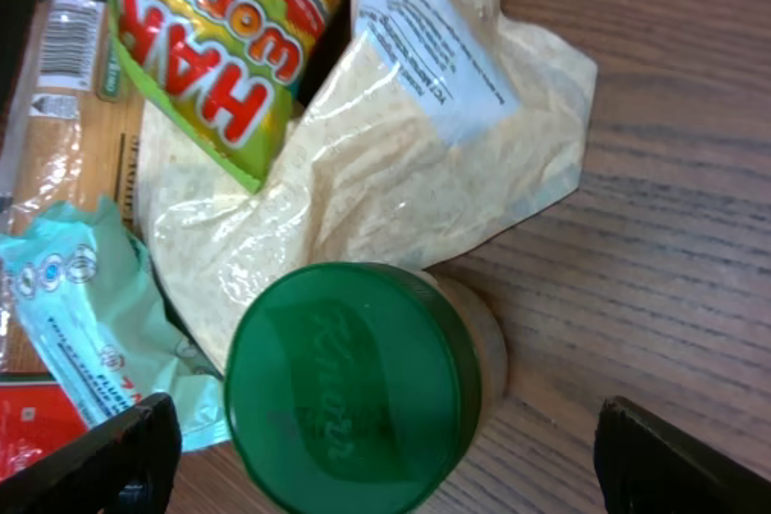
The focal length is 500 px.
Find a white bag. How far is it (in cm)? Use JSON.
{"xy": [435, 150], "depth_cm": 16.8}
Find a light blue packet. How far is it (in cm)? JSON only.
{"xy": [116, 354], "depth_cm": 18.3}
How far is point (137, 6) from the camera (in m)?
0.159
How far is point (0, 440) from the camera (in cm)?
21.0
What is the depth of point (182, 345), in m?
0.207
